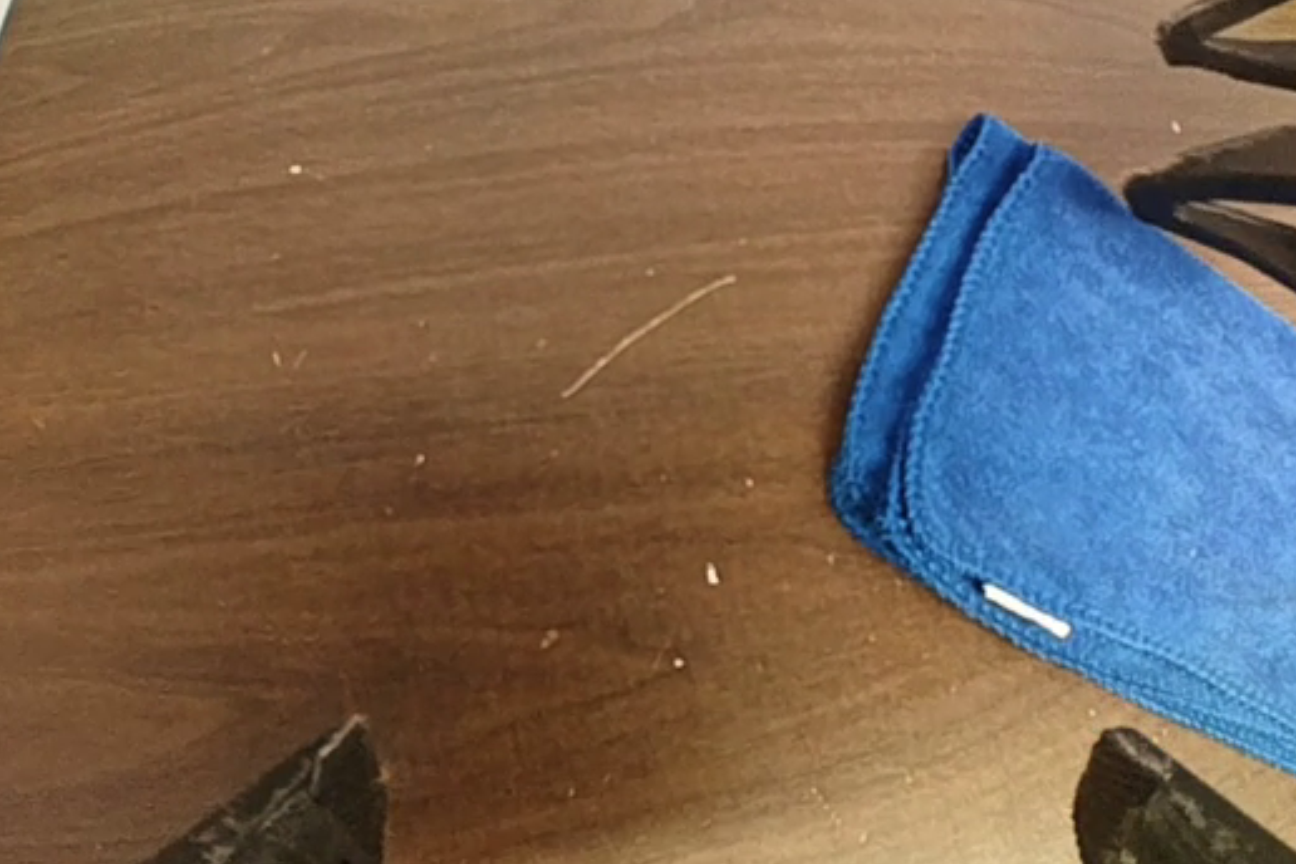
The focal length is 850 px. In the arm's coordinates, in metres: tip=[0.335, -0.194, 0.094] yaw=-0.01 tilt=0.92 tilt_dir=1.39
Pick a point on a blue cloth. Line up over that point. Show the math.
Blue cloth: pixel (1093, 438)
Going straight down, the gripper lands at: (647, 773)
Gap right in the picture ~ 0.114 m
Gap up in the picture ~ 0.081 m
Picture right, in the arm's axes = (cos(yaw), sin(yaw)) = (cos(-0.01), sin(-0.01)) = (1.000, -0.010)
Picture up, in the arm's axes = (-sin(yaw), cos(yaw)) = (0.010, 1.000)
Move = gap right * picture right + gap up * picture up = 0.114 * (1.000, -0.010) + 0.081 * (0.010, 1.000) = (0.115, 0.080) m
Goal = tip + move = (0.335, -0.194) + (0.115, 0.080) = (0.450, -0.114) m
Length of the move = sqrt(0.115**2 + 0.080**2) = 0.140 m
Already lined up (within 0.02 m)? 0.140 >= 0.02, so no
